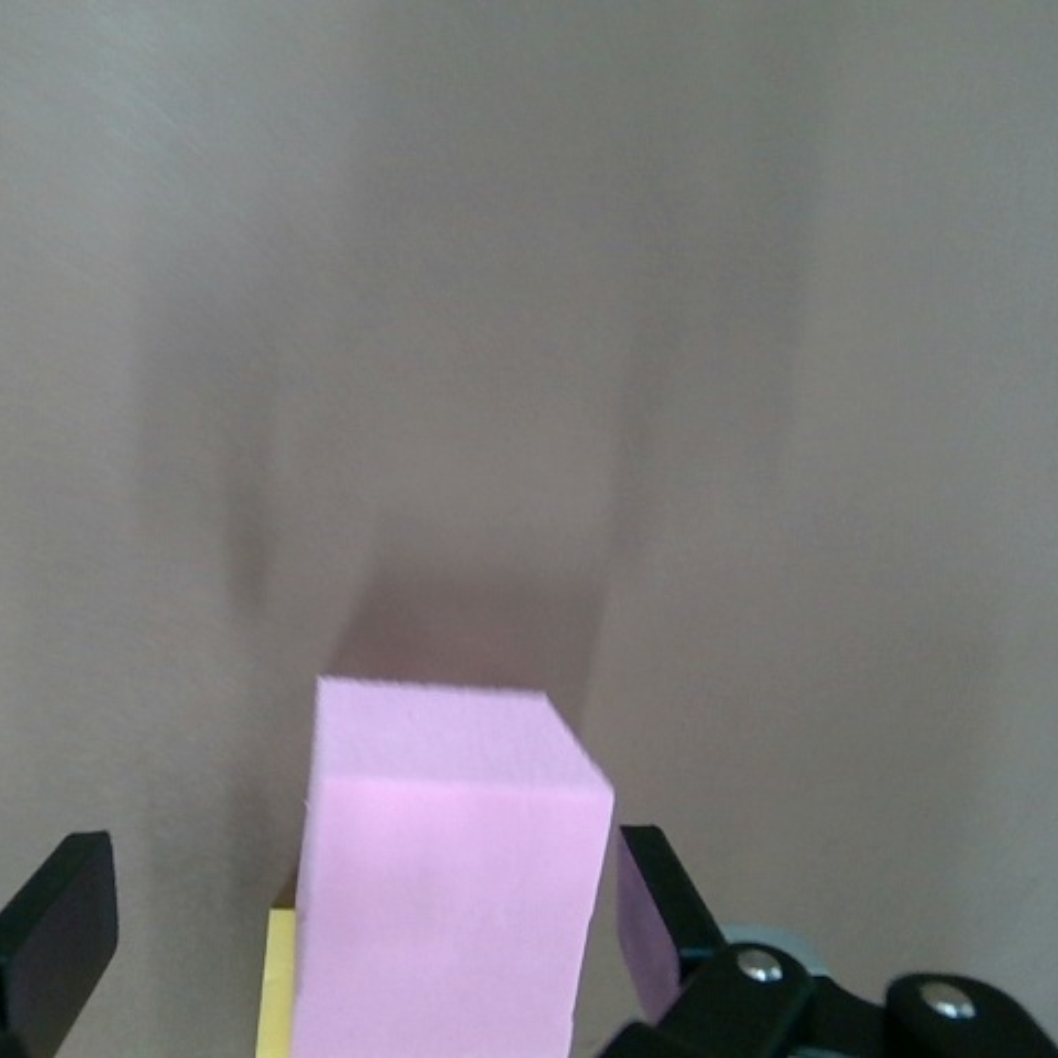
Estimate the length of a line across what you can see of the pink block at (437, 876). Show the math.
Physical span ≈ 5.8 cm
Opposite edges: (302, 867), (597, 887)
Span in the image = √((597 - 302)² + (887 - 867)²) = 296 px
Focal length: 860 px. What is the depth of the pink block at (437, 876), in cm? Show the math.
Distance = focal length · physical span / span in the image = 860 · 5.8 / 296 = 16.9 cm
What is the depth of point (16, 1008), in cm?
11.2
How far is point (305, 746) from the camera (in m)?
0.222
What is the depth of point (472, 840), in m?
0.164
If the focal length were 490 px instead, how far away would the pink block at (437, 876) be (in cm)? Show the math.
Distance = focal length · physical span / span in the image = 490 · 5.8 / 296 = 9.6 cm
